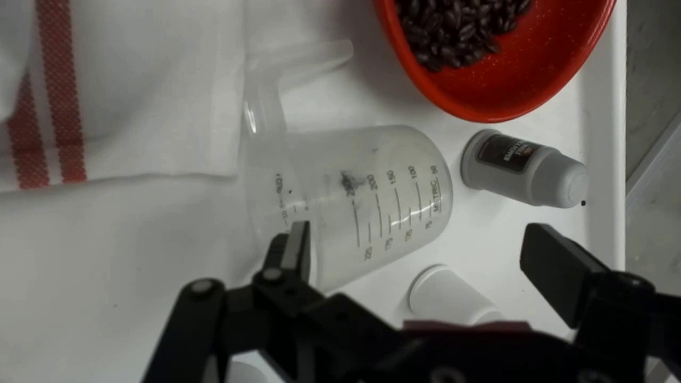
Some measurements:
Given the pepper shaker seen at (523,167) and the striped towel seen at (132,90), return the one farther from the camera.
the pepper shaker
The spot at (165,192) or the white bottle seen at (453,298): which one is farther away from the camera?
the white bottle seen at (453,298)
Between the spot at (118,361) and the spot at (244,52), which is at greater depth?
the spot at (118,361)
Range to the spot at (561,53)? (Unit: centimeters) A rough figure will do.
23 cm
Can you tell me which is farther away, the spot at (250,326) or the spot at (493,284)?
the spot at (493,284)
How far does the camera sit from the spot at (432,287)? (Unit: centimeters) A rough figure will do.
29 cm
